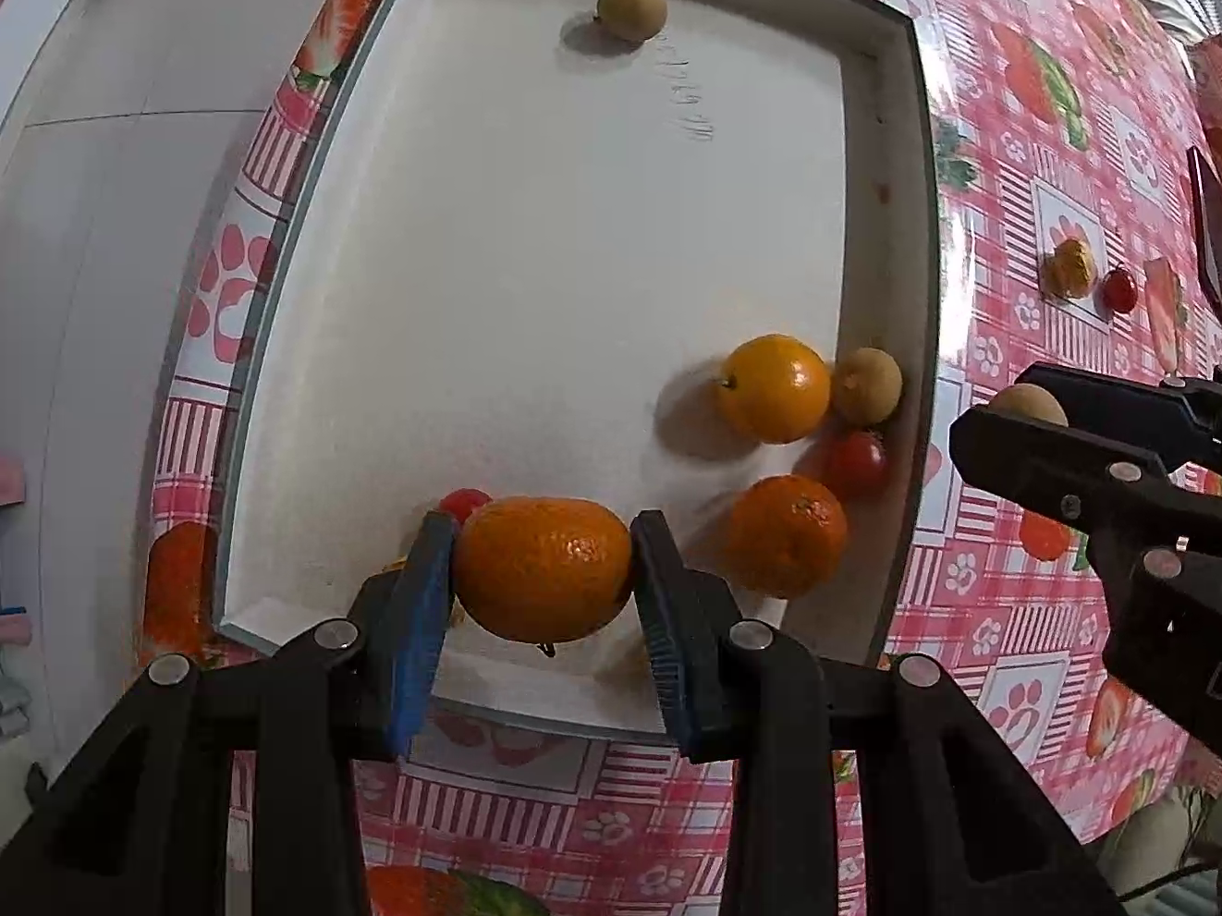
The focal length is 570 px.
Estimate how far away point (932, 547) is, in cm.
18.6
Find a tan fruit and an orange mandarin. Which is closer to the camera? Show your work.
Tan fruit: pixel (868, 384), depth ≈ 16.9 cm
Orange mandarin: pixel (544, 567), depth ≈ 9.7 cm
Compare the depths: 9.7 < 16.9
Answer: orange mandarin
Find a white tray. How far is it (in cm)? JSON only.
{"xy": [886, 54], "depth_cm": 19.4}
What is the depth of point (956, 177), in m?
0.206
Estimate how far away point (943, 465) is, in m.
0.190
